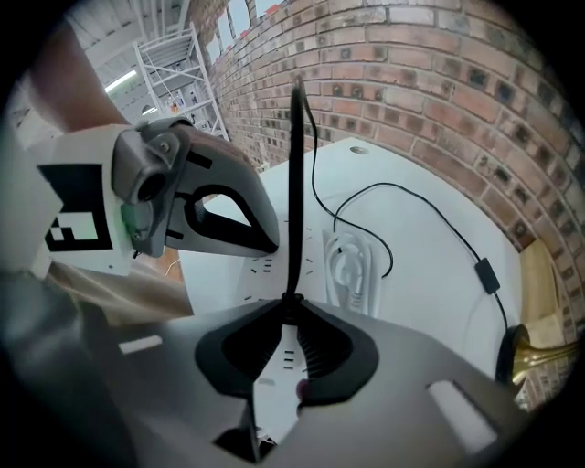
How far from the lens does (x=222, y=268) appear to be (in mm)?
177

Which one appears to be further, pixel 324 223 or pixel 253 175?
pixel 324 223

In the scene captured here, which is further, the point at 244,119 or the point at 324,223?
the point at 244,119

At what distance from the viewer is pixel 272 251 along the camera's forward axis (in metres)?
0.137

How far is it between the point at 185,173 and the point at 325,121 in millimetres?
594

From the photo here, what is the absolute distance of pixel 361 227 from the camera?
0.192 meters

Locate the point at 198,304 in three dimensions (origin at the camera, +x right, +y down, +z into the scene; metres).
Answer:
(-0.120, 0.094, 0.148)

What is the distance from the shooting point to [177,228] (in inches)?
3.49

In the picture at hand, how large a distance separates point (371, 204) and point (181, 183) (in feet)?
0.852

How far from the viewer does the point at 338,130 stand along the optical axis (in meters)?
0.441

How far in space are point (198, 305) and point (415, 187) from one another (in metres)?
0.451

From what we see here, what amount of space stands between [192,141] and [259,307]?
0.122 meters

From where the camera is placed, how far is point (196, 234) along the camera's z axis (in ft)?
0.318

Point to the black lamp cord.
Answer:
(296, 183)

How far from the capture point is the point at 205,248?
0.107 m

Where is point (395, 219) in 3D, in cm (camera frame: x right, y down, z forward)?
(17.2, -2.1, 19.5)

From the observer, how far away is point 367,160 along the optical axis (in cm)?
31.2

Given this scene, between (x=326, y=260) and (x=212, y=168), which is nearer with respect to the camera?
(x=212, y=168)
